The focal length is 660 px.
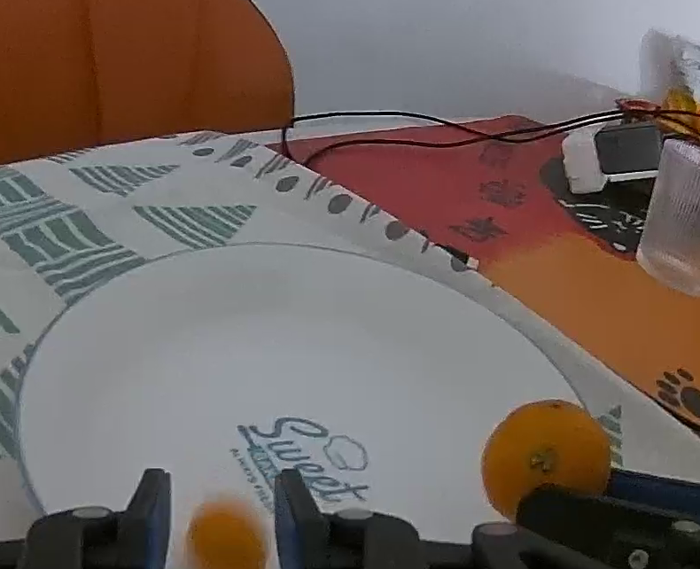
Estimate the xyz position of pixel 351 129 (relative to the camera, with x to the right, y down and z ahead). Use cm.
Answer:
(0.4, -15.6, 65.9)

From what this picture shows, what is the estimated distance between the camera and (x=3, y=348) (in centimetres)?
25.5

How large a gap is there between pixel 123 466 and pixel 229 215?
0.23 meters

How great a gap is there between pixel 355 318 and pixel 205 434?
90mm

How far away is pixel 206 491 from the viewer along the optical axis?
0.21 m

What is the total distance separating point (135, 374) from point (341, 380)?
0.09 meters

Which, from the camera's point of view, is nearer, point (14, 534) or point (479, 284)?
point (14, 534)

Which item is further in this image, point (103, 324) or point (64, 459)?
point (103, 324)

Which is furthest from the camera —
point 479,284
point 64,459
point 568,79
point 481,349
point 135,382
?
point 568,79

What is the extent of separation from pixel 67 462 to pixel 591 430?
6.04 inches

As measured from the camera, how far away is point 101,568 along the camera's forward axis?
88 mm

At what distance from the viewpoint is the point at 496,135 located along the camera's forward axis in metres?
0.71

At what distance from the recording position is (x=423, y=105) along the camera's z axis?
0.98 meters

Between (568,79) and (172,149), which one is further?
(568,79)

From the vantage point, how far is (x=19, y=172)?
1.359 ft

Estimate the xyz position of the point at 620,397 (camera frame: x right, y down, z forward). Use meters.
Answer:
(0.137, 0.053, 0.306)

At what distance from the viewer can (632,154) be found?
581 mm

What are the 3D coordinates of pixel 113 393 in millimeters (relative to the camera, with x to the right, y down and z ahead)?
(-85, 39, 226)

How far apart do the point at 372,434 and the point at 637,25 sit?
2.283 ft

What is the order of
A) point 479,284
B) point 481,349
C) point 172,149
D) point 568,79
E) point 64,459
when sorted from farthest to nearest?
point 568,79, point 172,149, point 479,284, point 481,349, point 64,459

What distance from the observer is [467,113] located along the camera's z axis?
93.4 cm

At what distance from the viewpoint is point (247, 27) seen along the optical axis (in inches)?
30.22

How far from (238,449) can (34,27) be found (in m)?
0.59
